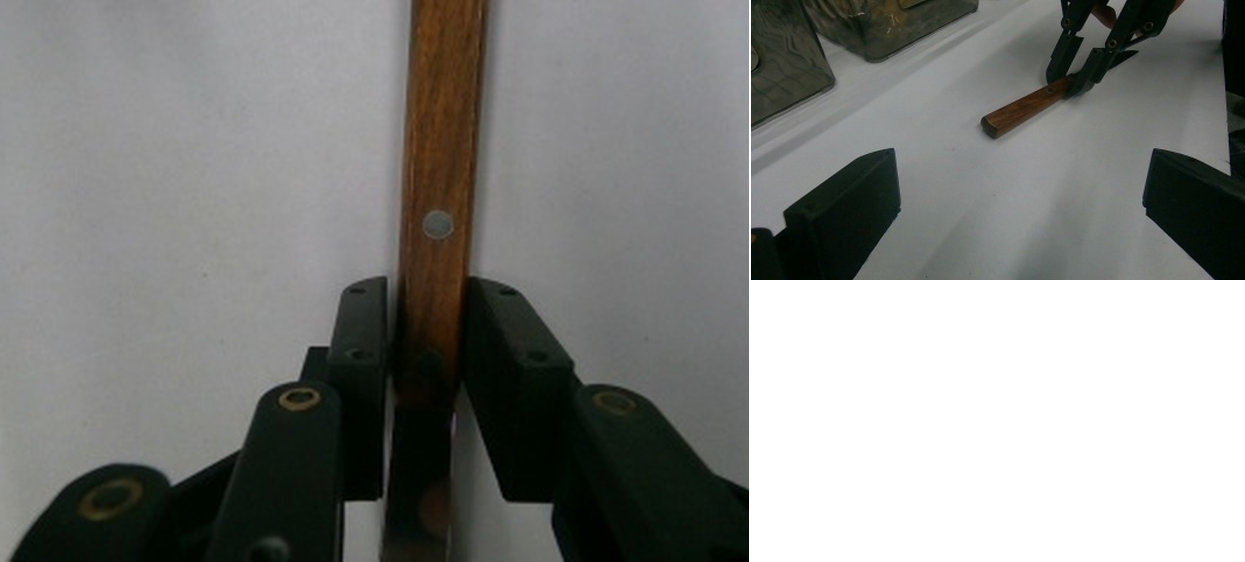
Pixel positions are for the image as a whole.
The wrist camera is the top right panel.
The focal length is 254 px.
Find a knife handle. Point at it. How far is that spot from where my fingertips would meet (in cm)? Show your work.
Where the fingertips would meet: pixel (1019, 156), depth ≈ 11.4 cm
Knife handle: pixel (1025, 107), depth ≈ 18.4 cm
Ahead = object depth − fingertip depth = 18.4 − 11.4 = 7.0 cm
Right of the fingertips ≈ 1.0 cm
Down from the fingertips ≈ -3.1 cm
Distance = √(ahead² + right² + down²) = √(7.0² + 1.0² + (-3.1)²) = 7.7 cm
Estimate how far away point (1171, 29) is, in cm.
33.0
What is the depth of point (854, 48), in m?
0.205
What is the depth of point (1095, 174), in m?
0.164
